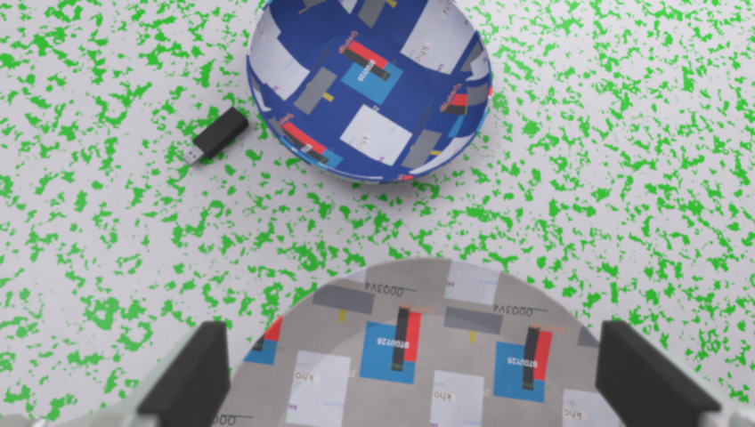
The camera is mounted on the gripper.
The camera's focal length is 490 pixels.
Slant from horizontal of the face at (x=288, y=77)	33°
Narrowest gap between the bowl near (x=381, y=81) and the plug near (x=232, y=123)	17mm
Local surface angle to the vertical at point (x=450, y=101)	53°
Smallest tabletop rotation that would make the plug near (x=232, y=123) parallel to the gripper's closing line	49°
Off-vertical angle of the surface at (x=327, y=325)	67°
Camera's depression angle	71°
